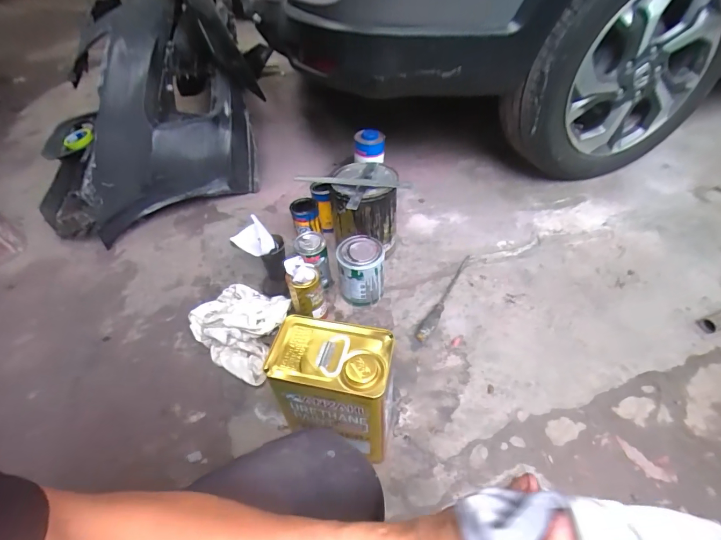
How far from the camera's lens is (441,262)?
96.0 centimetres

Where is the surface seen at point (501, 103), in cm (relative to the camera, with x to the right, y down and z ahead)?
(38.2, -45.2, 103.3)

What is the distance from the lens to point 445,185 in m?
1.24

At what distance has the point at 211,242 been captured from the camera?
3.521 feet

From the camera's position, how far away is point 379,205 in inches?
33.24

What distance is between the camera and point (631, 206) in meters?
1.06

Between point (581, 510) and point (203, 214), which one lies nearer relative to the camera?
point (581, 510)

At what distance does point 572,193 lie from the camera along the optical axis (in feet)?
3.69

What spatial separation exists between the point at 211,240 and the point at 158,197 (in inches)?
7.92

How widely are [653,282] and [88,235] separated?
153.9 cm

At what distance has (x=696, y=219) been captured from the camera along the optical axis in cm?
103.4

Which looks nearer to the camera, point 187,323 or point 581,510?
point 581,510

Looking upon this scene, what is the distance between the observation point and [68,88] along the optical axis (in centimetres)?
211.0

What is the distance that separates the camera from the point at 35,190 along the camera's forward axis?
140.2cm

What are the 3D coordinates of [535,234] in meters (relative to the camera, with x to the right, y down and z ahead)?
(0.468, -0.094, 1.021)

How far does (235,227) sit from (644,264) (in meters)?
1.08

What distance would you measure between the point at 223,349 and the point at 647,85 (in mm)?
1248

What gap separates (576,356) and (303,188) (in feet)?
3.14

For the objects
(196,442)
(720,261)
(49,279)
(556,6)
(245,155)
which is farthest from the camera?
(245,155)

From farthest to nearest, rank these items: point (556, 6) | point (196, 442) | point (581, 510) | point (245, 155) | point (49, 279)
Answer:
point (245, 155) > point (49, 279) > point (556, 6) > point (196, 442) > point (581, 510)

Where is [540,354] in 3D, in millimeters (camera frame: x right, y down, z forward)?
(368, 173, 778)

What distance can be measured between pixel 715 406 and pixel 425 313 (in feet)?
1.80

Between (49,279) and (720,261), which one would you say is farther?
(49,279)
